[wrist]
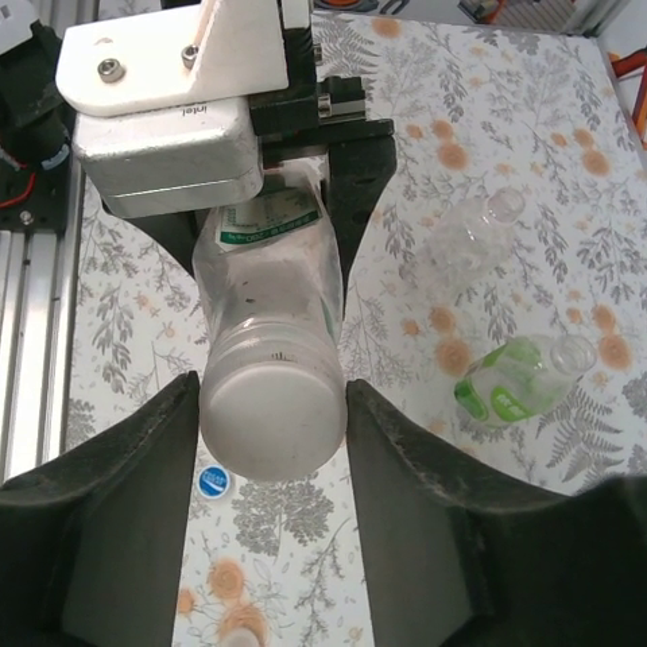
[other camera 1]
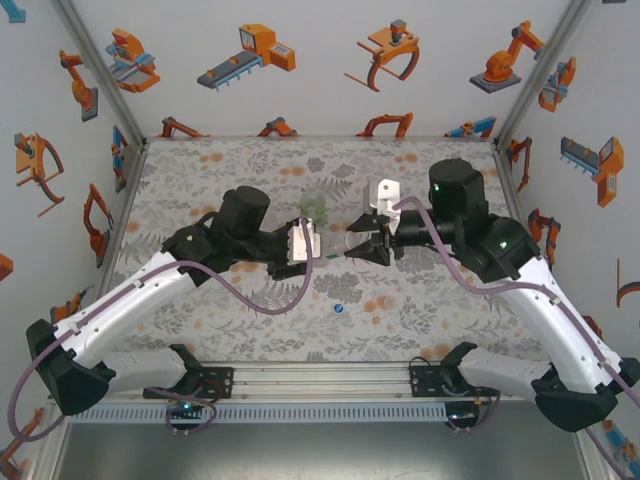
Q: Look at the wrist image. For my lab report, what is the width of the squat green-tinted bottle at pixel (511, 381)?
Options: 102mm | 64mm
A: 64mm
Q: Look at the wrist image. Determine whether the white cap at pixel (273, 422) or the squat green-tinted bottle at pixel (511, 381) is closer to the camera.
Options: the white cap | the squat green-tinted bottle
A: the white cap
